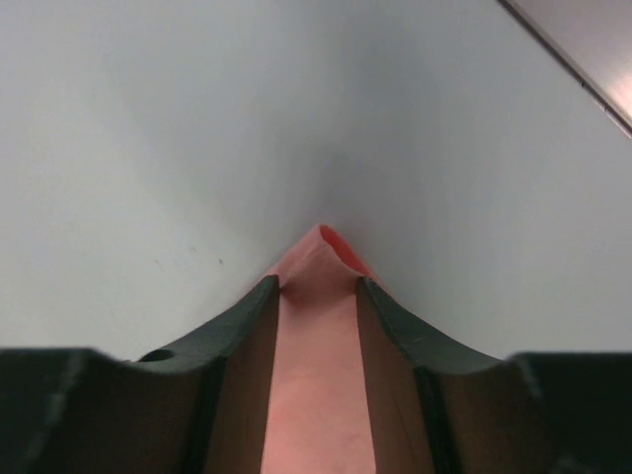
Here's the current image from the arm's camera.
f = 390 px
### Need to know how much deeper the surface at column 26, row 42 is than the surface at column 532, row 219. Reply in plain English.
The gap is 8.3 cm.

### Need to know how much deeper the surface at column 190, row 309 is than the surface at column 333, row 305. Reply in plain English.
The gap is 4.6 cm.

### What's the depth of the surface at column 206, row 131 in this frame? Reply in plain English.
It's about 17.3 cm away.

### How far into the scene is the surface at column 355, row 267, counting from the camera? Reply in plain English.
Around 15.7 cm.

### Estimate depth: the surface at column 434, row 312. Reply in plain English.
The surface at column 434, row 312 sits about 15.1 cm away.

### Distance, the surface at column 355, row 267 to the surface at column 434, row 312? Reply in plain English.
Just about 3.5 cm.

